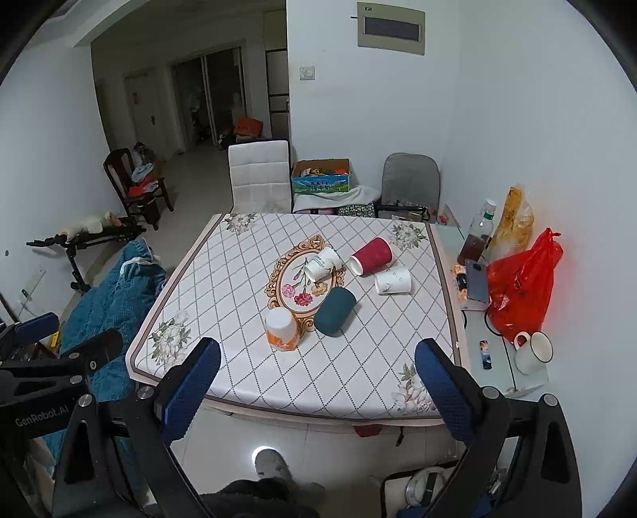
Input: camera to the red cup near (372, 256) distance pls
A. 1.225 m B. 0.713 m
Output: B.
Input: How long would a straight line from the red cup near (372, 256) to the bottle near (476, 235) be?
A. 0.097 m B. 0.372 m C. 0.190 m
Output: B.
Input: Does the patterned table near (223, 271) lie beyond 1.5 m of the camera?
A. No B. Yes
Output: A.
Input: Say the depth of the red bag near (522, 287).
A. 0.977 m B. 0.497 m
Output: B.
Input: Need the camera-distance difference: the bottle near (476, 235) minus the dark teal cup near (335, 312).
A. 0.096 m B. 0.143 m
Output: A.
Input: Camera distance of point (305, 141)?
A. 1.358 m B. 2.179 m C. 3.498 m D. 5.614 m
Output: A.
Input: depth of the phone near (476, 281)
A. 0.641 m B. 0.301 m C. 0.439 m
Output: A.
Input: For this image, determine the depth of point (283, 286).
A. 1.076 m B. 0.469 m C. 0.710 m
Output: C.
